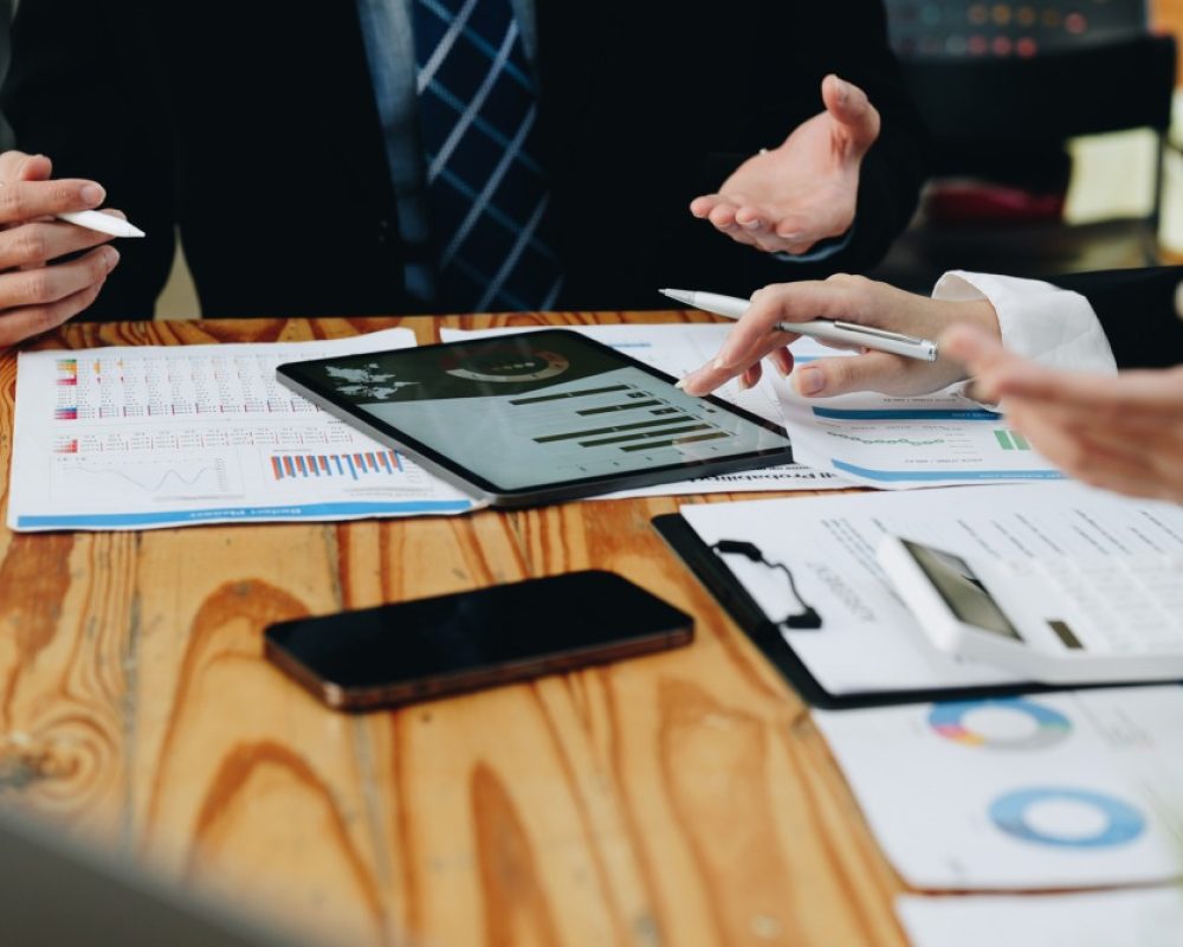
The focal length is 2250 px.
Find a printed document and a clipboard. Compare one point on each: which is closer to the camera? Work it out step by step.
Printed document: at (678, 362), depth ~ 108.9 cm
Clipboard: at (786, 651), depth ~ 80.4 cm
Compare the depths: 80.4 < 108.9
Answer: clipboard
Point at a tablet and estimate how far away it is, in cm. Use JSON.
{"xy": [538, 418], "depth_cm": 98.7}
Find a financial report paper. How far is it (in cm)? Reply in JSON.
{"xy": [907, 439], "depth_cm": 100.0}
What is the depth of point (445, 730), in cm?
75.5
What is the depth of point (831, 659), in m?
0.795
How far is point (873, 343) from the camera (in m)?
0.996
